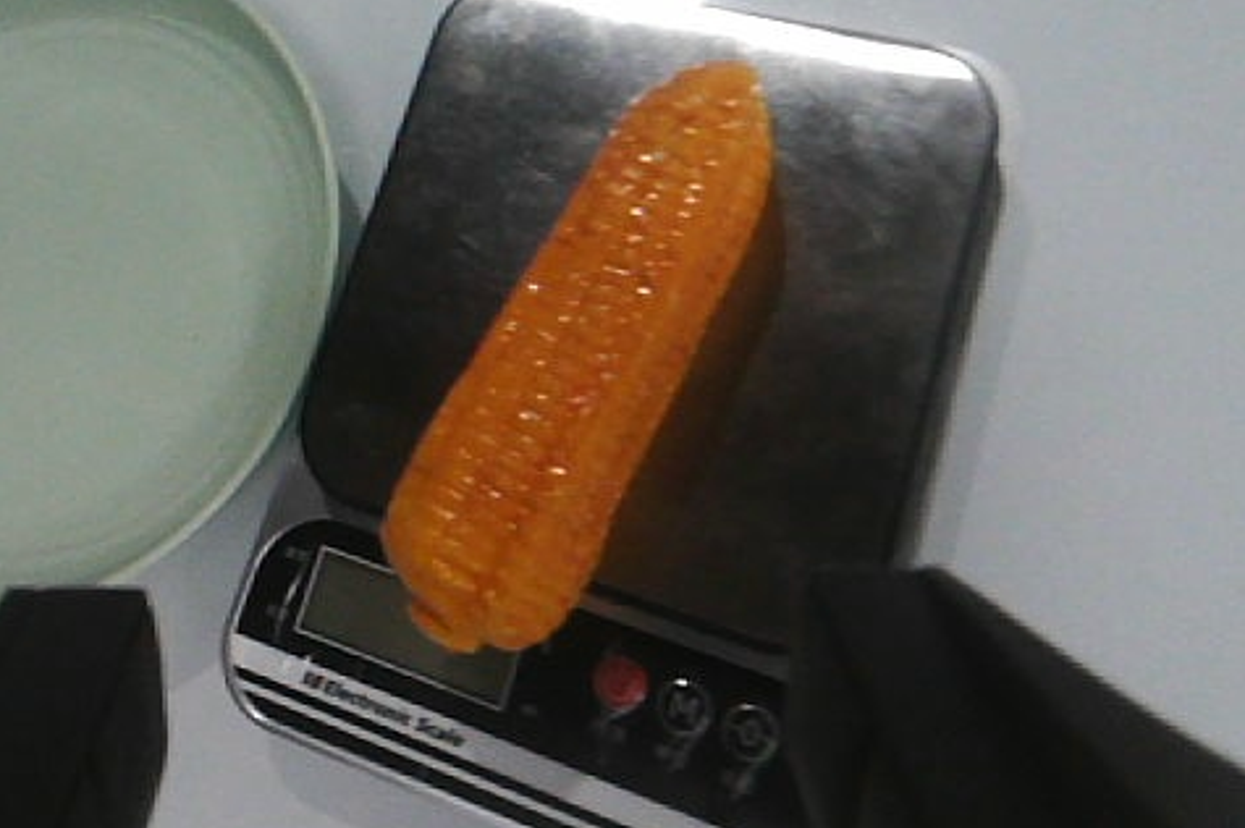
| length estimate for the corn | 136 millimeters |
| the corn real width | 41 millimeters |
